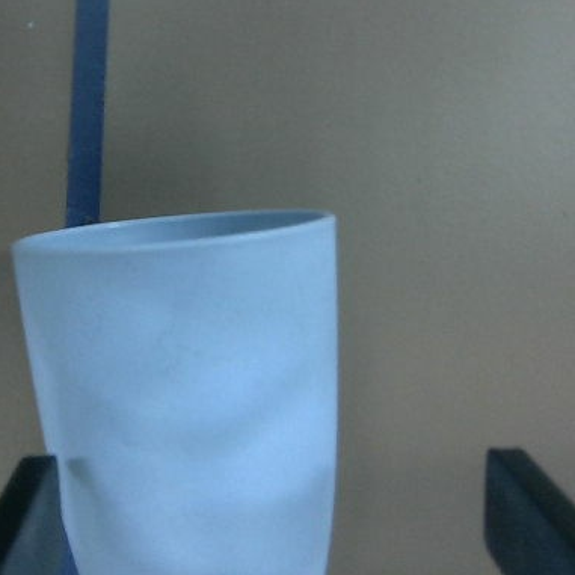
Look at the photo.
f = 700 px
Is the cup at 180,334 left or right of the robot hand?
left

